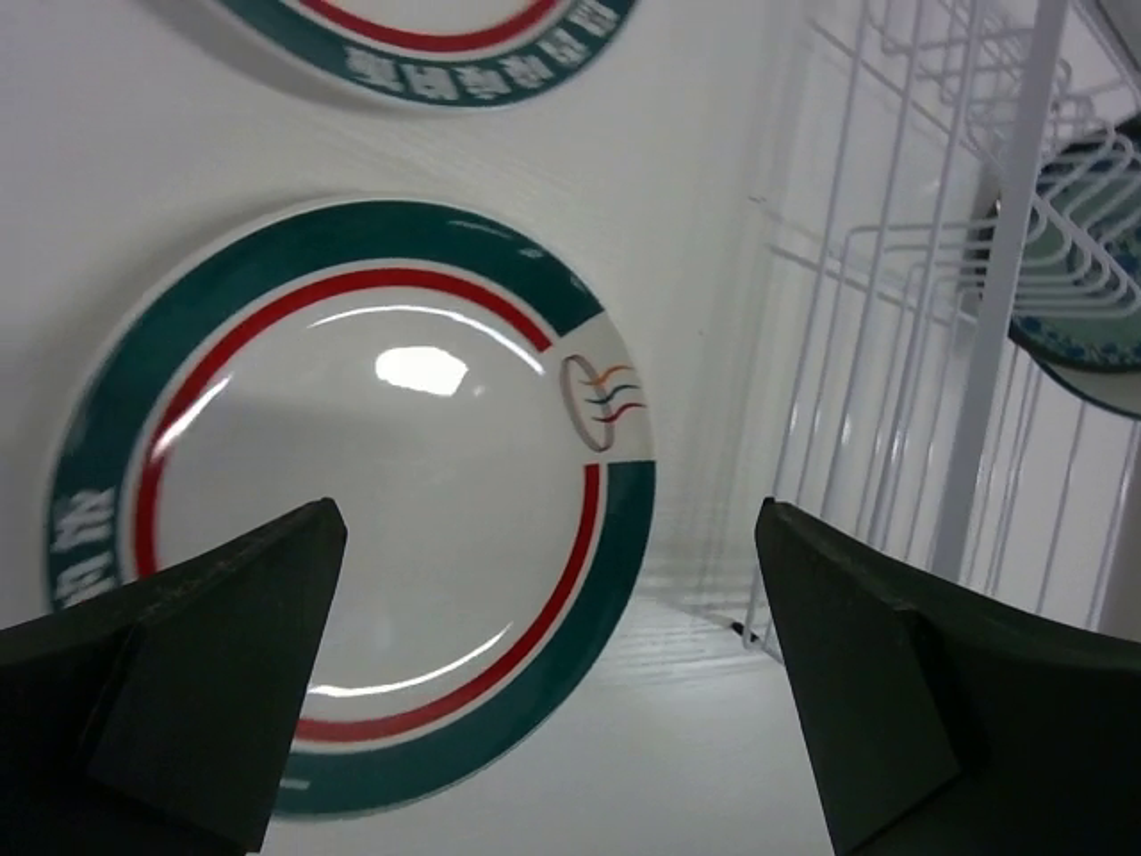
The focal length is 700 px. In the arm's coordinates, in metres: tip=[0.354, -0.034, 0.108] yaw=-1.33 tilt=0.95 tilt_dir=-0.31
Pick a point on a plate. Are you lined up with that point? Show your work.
Plate: pixel (398, 357)
Spot straight below the gripper: (371, 459)
Offset right in the picture: about 0.009 m
Offset up in the picture: about 0.034 m
Picture right, in the arm's axes = (cos(yaw), sin(yaw)) = (cos(-1.33), sin(-1.33)) = (0.238, -0.971)
Picture up, in the arm's axes = (-sin(yaw), cos(yaw)) = (0.971, 0.238)
Move = offset right * picture right + offset up * picture up = 0.009 * (0.238, -0.971) + 0.034 * (0.971, 0.238) = (0.035, -0.001) m
Goal = tip + move = (0.354, -0.034) + (0.035, -0.001) = (0.389, -0.035) m
Distance to move = sqrt(0.035^2 + (-0.001)^2) = 0.035 m
Lined up (within 0.02 m)? 0.035 >= 0.02, so no
